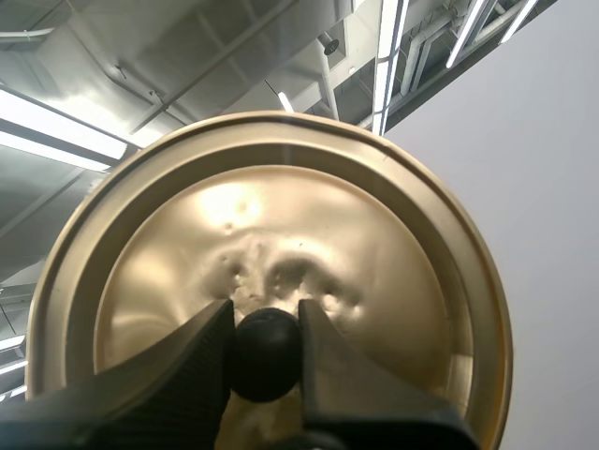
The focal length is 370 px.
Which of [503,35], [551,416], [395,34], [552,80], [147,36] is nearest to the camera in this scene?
[551,416]

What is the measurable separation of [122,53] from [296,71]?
130.1cm

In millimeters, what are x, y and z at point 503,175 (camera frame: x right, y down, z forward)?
(272, -60, 496)

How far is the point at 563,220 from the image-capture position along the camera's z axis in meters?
0.446

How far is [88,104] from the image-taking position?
6.489 ft

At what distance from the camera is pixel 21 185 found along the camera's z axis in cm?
213.6

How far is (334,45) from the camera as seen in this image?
2.652 metres

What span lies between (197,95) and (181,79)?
6.82 inches

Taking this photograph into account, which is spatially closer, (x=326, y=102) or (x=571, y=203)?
(x=571, y=203)

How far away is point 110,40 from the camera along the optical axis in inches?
68.14

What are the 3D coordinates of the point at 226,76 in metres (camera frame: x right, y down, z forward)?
(-0.465, -0.863, 2.190)

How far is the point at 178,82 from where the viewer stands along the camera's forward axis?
2.086 meters

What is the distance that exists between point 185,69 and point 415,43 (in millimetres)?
1864

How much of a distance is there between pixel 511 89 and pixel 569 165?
0.475ft

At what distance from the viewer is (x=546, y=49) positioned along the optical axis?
532 millimetres

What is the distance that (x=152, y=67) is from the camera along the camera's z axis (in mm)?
1927

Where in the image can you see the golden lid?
(271, 272)

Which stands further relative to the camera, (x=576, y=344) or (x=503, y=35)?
(x=503, y=35)
